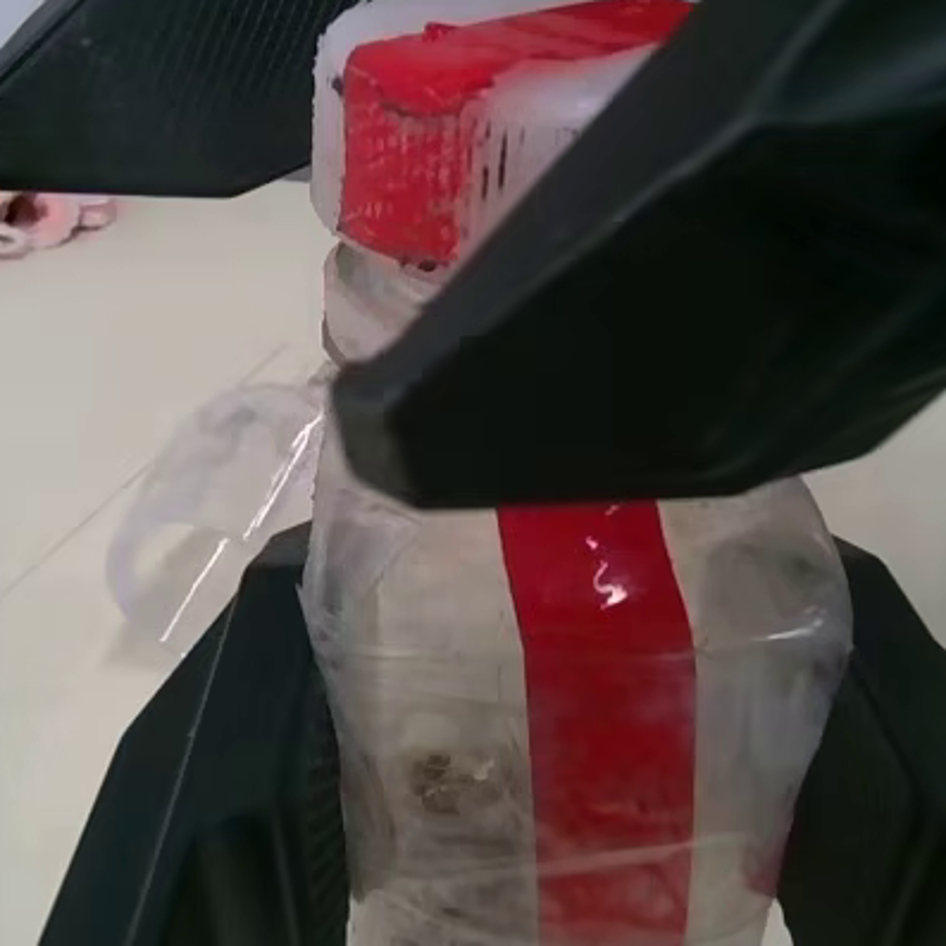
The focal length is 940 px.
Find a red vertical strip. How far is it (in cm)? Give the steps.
Position in the image: (611, 670)
Endpoints: (532, 770), (693, 756)
Apparent size = sqrt((693 - 532)^2 + (770 - 756)^2) = 162 px
Actual size ≈ 1.1 cm
Distance from the camera = focal length * actual size / apparent size = 940 * 1.1 / 162 = 6.4 cm
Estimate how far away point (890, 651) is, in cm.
6.5
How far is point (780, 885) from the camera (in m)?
0.073
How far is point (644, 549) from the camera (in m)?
0.062
